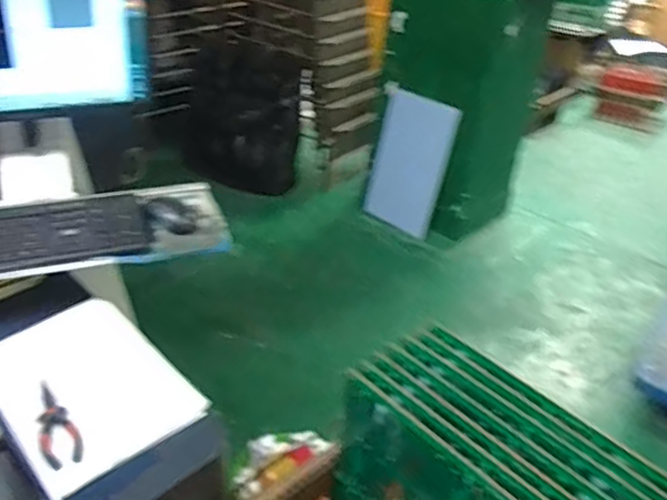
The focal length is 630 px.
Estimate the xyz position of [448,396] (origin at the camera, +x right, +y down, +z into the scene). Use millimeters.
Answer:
(150, 192, 874)

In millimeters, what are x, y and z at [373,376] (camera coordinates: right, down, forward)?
(51, 169, 875)

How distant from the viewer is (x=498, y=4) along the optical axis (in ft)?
7.727

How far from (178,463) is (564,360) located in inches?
73.42

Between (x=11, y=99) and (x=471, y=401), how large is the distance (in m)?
0.870

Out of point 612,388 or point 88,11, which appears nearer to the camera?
point 88,11

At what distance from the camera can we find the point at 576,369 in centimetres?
233.3

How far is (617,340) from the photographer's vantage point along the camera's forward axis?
2449 mm

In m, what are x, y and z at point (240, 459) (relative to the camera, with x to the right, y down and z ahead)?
(-0.221, 0.486, 1.496)

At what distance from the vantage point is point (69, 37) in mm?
988

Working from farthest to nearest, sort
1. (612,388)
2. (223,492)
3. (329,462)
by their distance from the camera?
(612,388)
(329,462)
(223,492)

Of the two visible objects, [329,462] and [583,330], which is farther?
[583,330]

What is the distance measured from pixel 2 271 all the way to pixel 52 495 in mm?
358

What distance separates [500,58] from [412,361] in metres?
1.888

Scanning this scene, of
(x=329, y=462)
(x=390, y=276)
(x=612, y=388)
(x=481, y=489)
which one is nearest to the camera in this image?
(x=481, y=489)

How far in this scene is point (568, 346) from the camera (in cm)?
242.7

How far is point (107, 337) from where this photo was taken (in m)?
0.954

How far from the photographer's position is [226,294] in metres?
2.537

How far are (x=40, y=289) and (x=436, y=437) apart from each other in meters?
0.689

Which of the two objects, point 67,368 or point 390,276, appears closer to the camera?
point 67,368

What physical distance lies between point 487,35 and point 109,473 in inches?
85.87

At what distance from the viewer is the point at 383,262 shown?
2.568 meters

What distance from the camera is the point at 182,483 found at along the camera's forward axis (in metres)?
0.785
